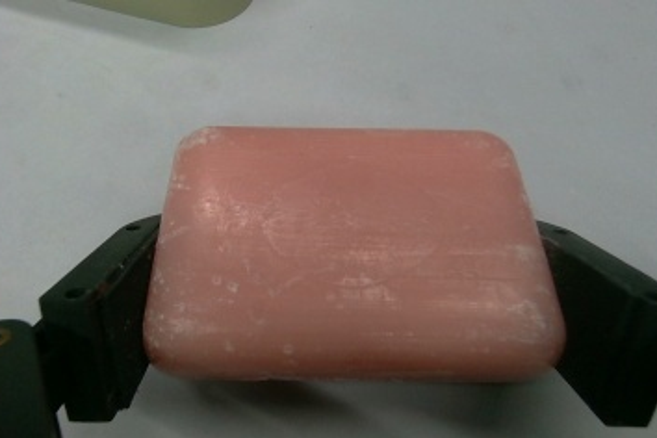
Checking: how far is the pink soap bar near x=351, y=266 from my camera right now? 0.068 metres, roughly.
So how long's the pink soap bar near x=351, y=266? Estimated 0.069 metres.
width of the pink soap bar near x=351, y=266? About 0.047 metres.
